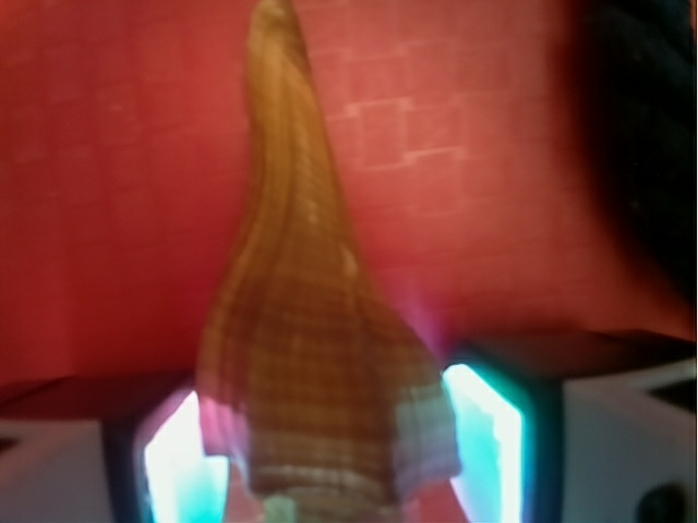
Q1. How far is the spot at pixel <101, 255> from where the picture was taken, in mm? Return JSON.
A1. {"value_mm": 60}

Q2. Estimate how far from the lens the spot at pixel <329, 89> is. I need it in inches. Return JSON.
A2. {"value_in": 2.2}

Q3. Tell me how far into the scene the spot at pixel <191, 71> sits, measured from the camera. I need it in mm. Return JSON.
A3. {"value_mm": 56}

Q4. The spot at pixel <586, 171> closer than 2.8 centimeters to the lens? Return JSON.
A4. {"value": false}

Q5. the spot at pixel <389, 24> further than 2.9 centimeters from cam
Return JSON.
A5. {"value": true}

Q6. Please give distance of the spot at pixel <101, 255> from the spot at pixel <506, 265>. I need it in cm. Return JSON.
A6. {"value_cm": 7.0}

